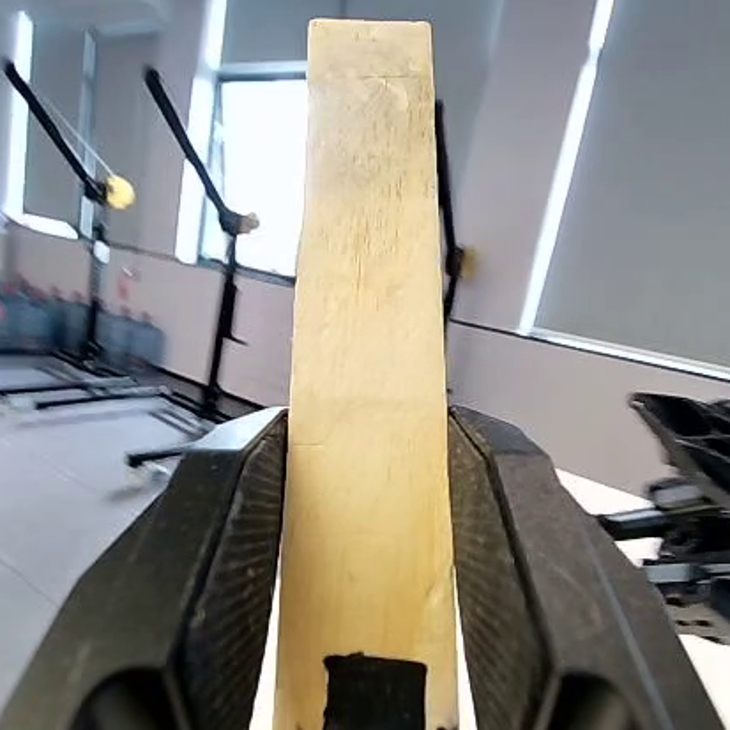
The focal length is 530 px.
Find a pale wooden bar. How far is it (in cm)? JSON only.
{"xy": [370, 216], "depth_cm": 11.3}
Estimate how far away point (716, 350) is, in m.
2.065
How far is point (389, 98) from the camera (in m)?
0.122
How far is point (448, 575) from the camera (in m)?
0.089
